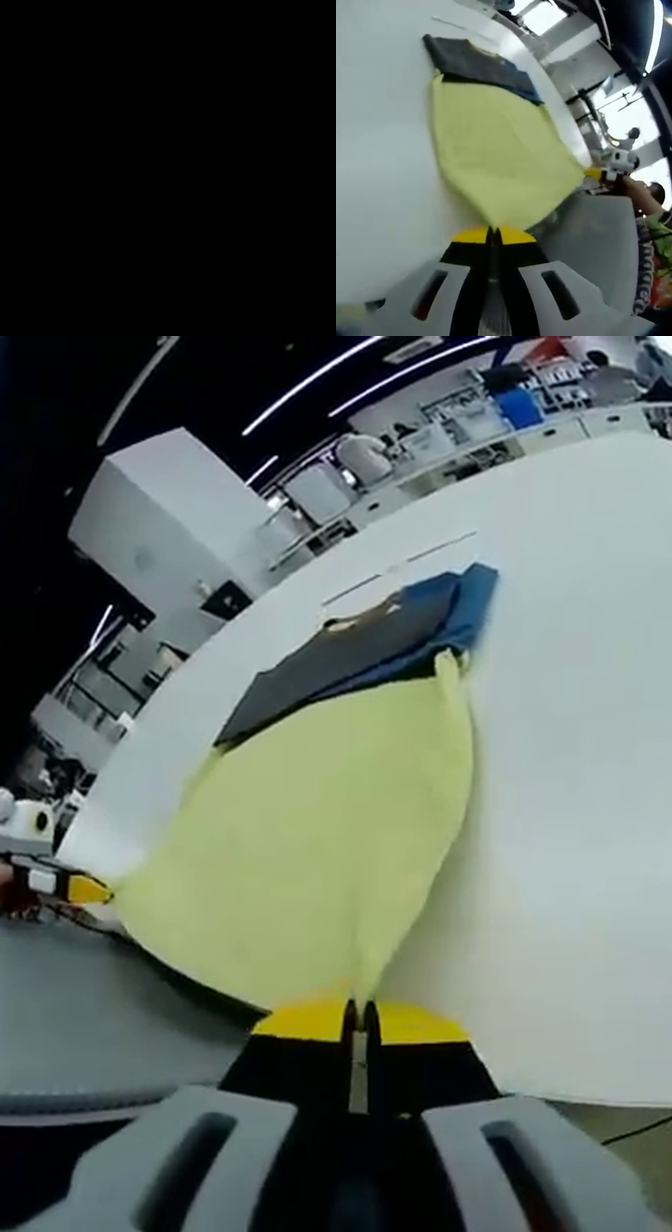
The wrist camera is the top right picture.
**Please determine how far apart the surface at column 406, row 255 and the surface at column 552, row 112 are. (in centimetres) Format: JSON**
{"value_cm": 54.7}

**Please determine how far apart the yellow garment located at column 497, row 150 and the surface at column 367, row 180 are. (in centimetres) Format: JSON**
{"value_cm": 16.2}

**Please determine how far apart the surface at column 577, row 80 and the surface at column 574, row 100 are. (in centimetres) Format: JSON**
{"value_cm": 383.5}

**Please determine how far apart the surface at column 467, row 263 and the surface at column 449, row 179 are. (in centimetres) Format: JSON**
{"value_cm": 10.3}

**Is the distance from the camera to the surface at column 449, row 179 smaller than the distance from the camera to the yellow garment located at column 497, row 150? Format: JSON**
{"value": true}

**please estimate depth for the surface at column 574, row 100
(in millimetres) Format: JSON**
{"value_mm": 924}

